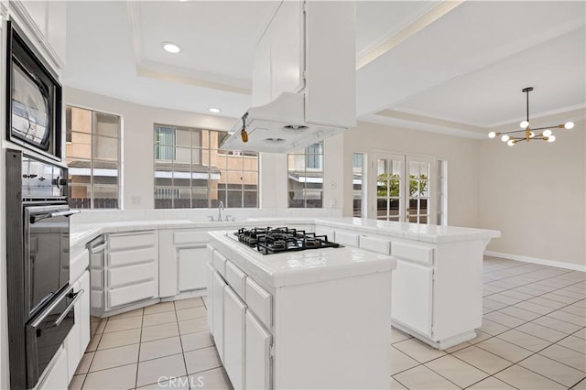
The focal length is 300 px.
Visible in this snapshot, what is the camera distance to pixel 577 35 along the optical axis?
2727mm

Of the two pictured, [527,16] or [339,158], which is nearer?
[527,16]

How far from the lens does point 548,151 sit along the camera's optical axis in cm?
527

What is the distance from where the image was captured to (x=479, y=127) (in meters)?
6.01

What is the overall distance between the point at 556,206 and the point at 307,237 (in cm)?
559

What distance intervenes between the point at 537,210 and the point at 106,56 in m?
6.90

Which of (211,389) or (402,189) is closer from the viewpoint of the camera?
(211,389)

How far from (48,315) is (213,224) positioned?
226 centimetres

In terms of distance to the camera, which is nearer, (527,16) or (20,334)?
(20,334)

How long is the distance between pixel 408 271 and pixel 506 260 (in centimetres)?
467

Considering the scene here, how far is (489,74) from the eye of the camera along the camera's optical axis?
12.0 ft

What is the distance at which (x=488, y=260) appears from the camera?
577 cm

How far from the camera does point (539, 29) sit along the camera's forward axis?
2189mm

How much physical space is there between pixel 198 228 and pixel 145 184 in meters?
1.07

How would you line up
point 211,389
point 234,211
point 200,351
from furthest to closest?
1. point 234,211
2. point 200,351
3. point 211,389

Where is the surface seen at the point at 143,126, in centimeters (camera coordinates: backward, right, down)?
(-384, -193, -88)

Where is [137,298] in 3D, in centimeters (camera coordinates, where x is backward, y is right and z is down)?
(-307, -160, 107)

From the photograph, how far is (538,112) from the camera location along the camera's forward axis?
16.9 ft

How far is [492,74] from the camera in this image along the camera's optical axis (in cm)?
365

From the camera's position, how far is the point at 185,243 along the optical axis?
3359mm

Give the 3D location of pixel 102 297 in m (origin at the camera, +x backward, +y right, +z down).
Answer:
(-2.82, -1.81, 0.97)

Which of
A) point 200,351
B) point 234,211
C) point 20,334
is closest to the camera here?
point 20,334

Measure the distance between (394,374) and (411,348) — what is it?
17.6 inches
